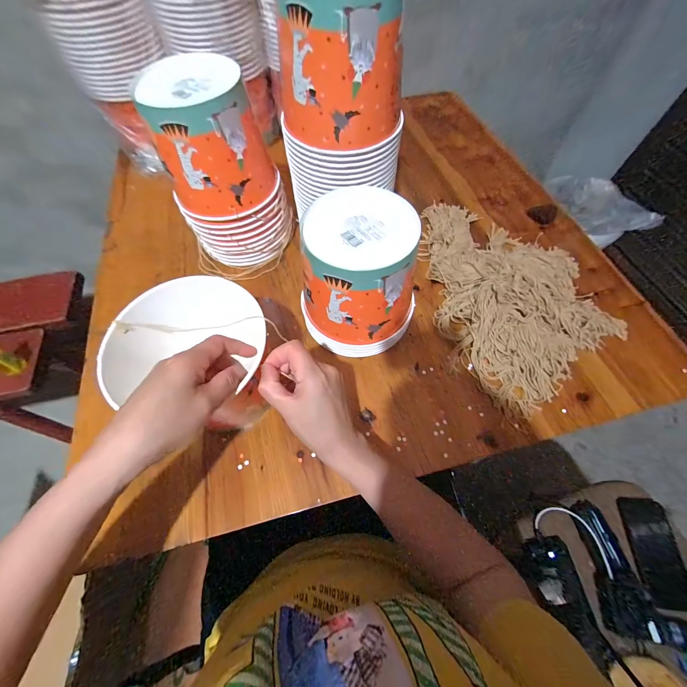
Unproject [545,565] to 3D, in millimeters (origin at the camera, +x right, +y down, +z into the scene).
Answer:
(369, 406, 539)

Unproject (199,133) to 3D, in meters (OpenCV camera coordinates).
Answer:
(-0.166, -0.242, 0.339)

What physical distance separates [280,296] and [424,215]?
305 millimetres

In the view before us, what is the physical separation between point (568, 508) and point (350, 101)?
0.771 m

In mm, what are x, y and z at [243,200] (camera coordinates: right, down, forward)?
(-142, -202, 417)

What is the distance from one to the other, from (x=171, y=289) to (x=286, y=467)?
0.247 metres

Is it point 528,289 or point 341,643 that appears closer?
point 341,643

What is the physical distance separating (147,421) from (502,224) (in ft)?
1.970

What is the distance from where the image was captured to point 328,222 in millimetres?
335

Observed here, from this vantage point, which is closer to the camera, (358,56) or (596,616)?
(358,56)

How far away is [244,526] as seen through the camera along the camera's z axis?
33.8 cm

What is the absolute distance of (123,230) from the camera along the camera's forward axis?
1.788ft

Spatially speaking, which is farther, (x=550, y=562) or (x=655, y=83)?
(x=655, y=83)

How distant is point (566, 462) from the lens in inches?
24.47

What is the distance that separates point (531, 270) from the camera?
442 millimetres

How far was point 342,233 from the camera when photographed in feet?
1.080

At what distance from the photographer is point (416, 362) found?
423mm

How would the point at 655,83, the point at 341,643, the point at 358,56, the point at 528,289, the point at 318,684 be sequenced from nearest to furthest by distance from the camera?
1. the point at 318,684
2. the point at 341,643
3. the point at 358,56
4. the point at 528,289
5. the point at 655,83

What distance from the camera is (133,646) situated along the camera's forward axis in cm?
34.7

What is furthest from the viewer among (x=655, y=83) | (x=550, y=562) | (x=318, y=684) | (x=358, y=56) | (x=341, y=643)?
(x=655, y=83)

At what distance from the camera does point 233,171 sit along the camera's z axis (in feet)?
1.262

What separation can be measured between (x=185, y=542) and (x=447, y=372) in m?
0.381

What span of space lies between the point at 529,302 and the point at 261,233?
421 millimetres
